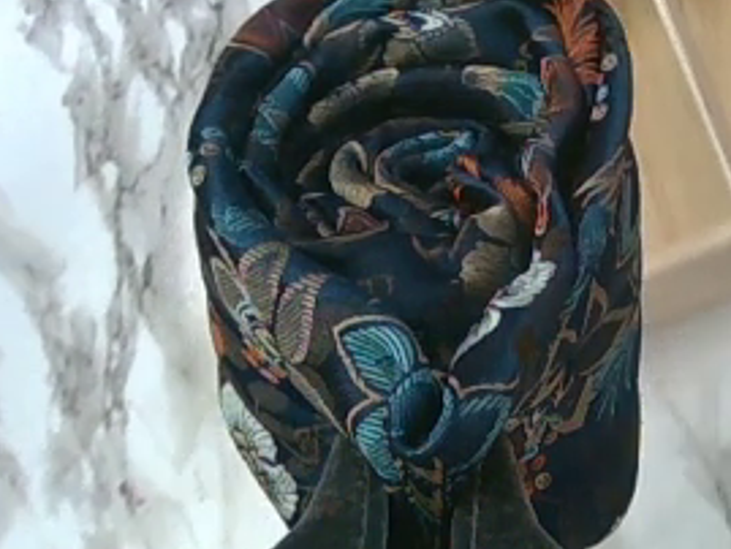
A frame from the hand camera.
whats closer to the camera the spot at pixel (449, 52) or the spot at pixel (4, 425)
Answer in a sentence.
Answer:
In this photo, of the spot at pixel (449, 52) and the spot at pixel (4, 425), the one closer to the camera is the spot at pixel (449, 52).
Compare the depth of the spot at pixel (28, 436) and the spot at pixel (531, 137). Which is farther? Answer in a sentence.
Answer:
Given the spot at pixel (28, 436) and the spot at pixel (531, 137), the farther one from the lens is the spot at pixel (28, 436).
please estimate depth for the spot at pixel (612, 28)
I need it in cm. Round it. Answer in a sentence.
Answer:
Measured from the camera, the spot at pixel (612, 28) is 16 centimeters away.
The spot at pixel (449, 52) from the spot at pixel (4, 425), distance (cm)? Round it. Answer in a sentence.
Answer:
The distance separating the spot at pixel (449, 52) and the spot at pixel (4, 425) is roughly 36 centimeters.
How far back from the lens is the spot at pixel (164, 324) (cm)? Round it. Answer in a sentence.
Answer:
The camera is separated from the spot at pixel (164, 324) by 43 centimeters.
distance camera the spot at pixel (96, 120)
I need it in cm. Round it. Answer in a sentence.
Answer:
The camera depth at the spot at pixel (96, 120) is 48 centimeters.
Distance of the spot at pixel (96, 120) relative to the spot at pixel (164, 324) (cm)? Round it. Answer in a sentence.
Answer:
The Euclidean distance from the spot at pixel (164, 324) to the spot at pixel (96, 120) measures 11 centimeters.
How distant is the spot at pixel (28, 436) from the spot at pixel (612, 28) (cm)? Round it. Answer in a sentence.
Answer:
The distance separating the spot at pixel (612, 28) and the spot at pixel (28, 436) is roughly 36 centimeters.
